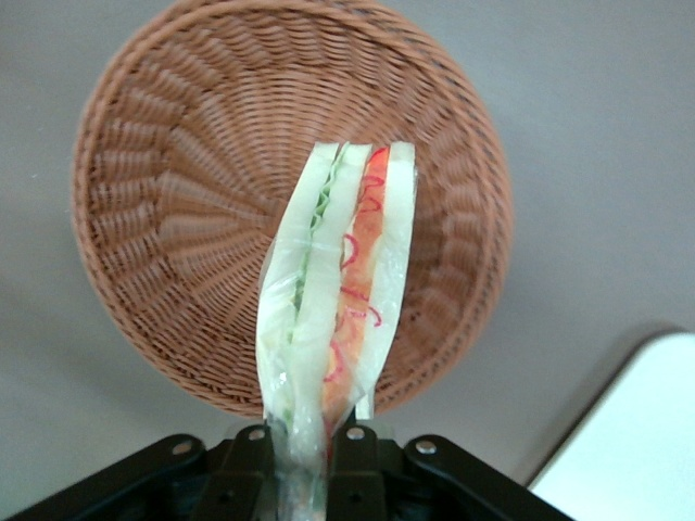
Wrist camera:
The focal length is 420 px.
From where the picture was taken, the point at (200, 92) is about 11.5 inches away.
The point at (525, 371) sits 13.5 inches from the camera.
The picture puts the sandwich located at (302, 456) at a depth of 4.7 inches.
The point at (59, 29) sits 12.2 inches from the camera.
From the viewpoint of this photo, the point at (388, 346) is 5.2 inches away.
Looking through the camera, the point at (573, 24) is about 10.7 inches away.
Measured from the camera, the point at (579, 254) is 12.3 inches away.
